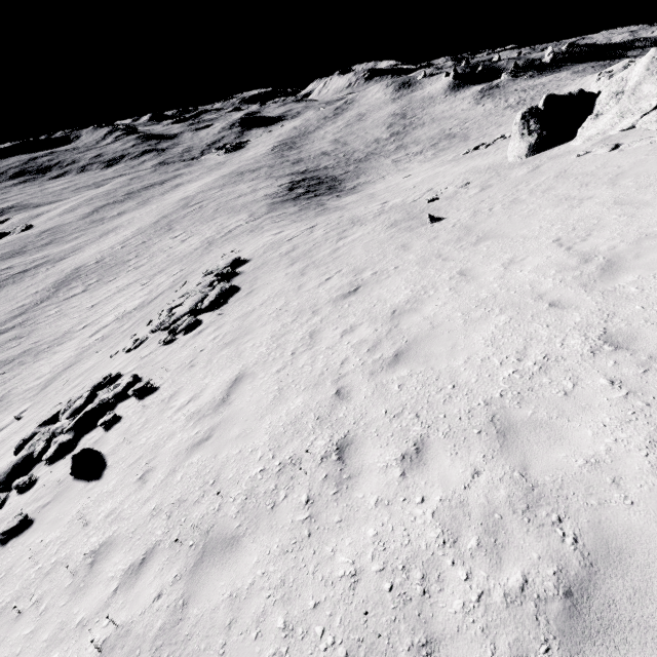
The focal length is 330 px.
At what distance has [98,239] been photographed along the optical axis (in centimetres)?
5219

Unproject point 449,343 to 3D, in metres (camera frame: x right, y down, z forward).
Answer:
(2.27, 0.28, 6.20)

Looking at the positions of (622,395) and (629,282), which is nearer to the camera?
(622,395)

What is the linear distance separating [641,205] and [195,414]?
11492mm

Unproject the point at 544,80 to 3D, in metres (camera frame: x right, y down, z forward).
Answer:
(47.61, -54.62, 72.38)

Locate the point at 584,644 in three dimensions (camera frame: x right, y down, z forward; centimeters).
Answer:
(191, 236, 246)

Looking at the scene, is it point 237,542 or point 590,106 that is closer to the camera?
point 237,542

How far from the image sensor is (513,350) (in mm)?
5367

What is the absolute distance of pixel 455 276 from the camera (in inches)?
334

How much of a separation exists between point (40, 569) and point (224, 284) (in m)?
11.9

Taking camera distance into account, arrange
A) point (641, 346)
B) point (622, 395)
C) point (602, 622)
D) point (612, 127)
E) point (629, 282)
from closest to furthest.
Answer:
point (602, 622) → point (622, 395) → point (641, 346) → point (629, 282) → point (612, 127)

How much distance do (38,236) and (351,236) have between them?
259 feet

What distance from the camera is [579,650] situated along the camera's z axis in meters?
2.44

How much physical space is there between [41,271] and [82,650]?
2141 inches

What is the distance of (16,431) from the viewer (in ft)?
47.8

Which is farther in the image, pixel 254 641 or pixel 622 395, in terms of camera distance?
pixel 622 395

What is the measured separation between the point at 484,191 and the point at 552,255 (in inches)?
359

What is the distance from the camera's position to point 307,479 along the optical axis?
4699 millimetres

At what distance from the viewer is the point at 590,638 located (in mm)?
2469

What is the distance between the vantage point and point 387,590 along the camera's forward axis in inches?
126

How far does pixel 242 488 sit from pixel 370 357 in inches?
131

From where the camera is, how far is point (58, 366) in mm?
20359

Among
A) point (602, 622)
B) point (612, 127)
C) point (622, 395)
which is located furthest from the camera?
point (612, 127)
